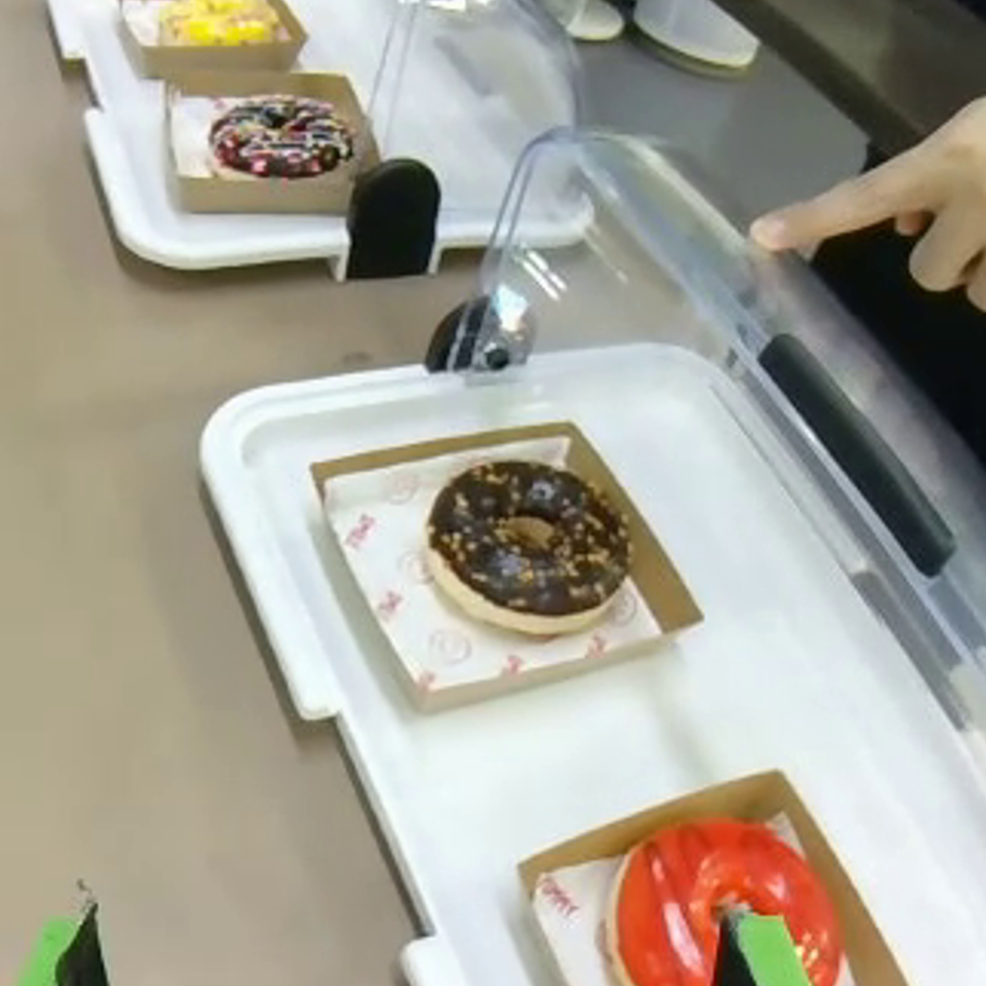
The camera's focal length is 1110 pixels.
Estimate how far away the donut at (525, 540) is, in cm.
49.4
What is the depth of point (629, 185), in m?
0.415
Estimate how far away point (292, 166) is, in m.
0.638
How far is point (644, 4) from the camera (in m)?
3.003
